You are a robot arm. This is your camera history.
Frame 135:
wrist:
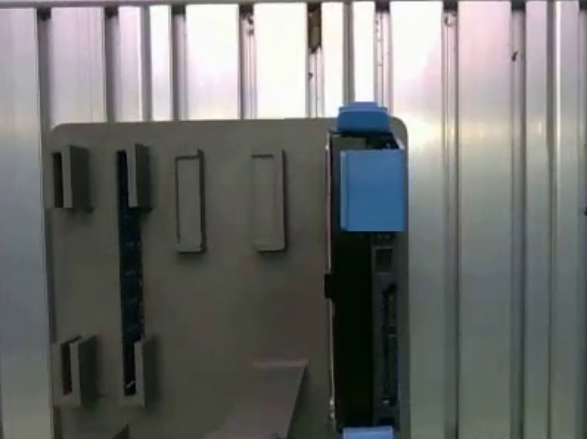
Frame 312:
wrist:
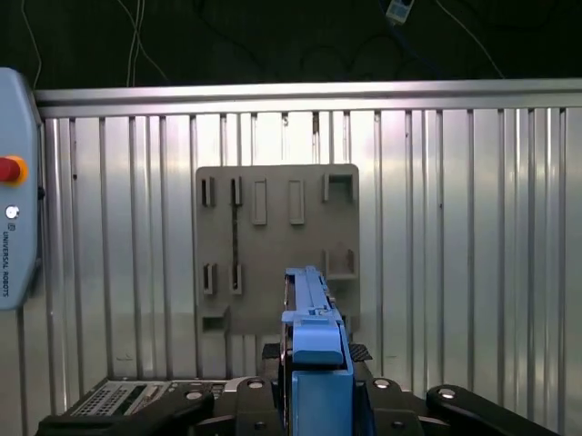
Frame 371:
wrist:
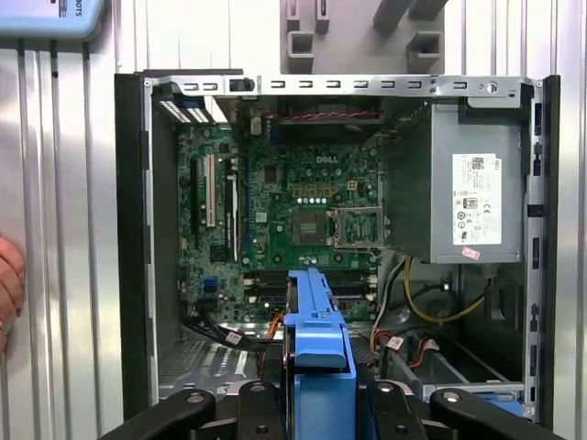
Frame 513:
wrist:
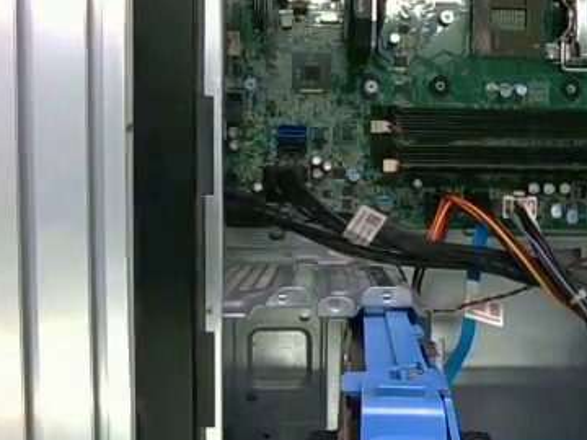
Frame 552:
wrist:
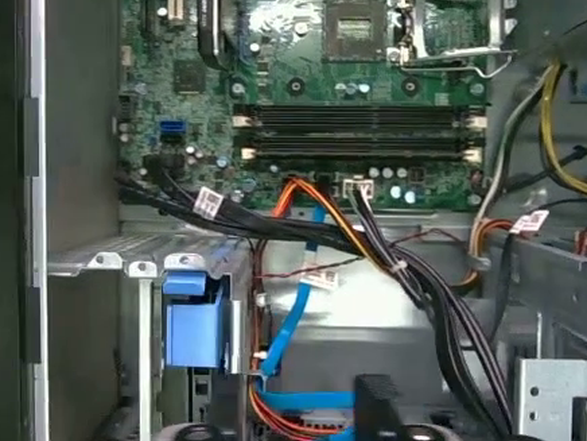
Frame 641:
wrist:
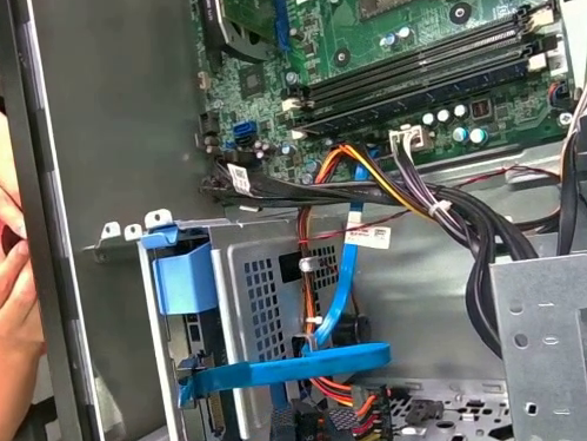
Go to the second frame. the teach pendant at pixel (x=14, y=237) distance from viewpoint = 17.1in
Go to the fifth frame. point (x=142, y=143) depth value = 14.1in
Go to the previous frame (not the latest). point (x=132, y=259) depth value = 9.0in
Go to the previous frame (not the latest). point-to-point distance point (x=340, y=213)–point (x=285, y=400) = 4.1in
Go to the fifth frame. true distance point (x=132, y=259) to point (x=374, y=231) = 5.6in
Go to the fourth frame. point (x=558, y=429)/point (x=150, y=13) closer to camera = point (x=150, y=13)
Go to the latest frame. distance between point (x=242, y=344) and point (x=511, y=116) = 7.6in
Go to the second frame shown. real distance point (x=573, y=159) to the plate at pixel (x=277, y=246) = 15.7in
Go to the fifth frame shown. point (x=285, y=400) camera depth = 11.1in
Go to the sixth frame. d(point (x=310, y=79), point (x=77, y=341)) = 8.7in
